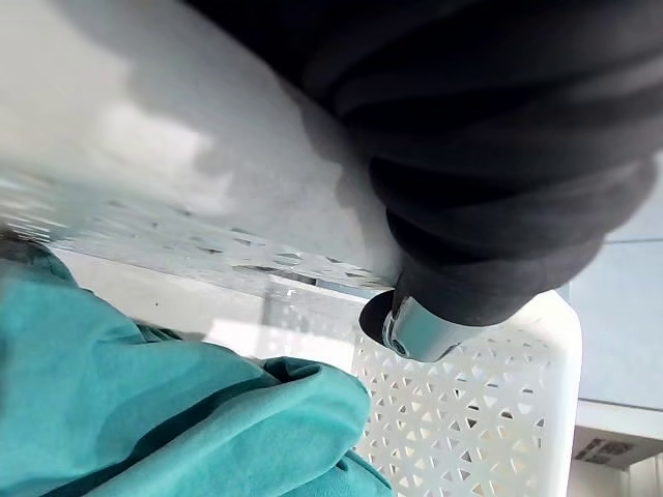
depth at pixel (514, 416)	17.4 cm.
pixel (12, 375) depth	9.1 cm.
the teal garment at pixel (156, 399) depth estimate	11.6 cm.
